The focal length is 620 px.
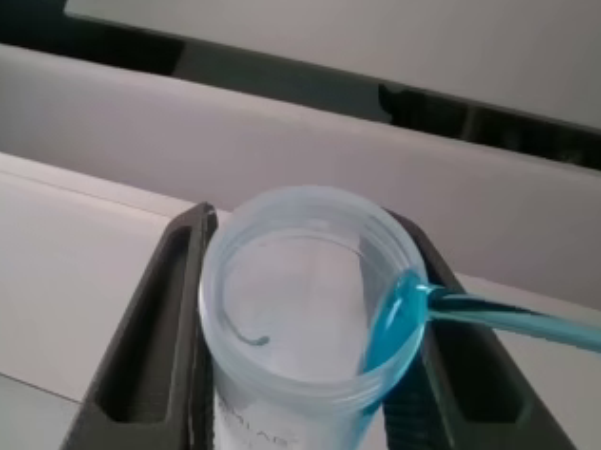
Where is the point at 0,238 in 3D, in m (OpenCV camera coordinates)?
(-0.488, 0.021, 0.953)

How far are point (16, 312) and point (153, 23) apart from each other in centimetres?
82.3

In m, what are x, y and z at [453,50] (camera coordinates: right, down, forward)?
(0.332, -0.384, 1.419)

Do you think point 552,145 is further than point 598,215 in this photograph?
Yes

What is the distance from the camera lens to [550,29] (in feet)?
4.635

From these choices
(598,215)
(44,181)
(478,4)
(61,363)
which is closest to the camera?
(44,181)

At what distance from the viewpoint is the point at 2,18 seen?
7.996ft

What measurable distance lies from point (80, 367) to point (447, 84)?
0.974 metres

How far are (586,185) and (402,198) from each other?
0.874ft

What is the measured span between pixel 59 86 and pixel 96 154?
140 mm

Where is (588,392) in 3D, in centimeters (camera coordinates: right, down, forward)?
(35.3, 20.8, 79.3)

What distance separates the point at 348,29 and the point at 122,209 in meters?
0.805

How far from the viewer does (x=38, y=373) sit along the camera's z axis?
108.2 centimetres

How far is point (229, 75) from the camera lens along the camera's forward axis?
5.047 feet

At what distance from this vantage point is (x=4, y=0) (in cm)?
242.2

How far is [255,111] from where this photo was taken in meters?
1.036

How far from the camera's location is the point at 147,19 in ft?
4.959

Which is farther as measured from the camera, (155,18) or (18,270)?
(155,18)

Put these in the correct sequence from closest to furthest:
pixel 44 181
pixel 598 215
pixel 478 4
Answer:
1. pixel 44 181
2. pixel 598 215
3. pixel 478 4

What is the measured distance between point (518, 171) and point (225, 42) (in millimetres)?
789

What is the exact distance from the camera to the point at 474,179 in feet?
3.269

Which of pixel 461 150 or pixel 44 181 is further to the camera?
pixel 461 150

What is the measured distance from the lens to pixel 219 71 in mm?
1541
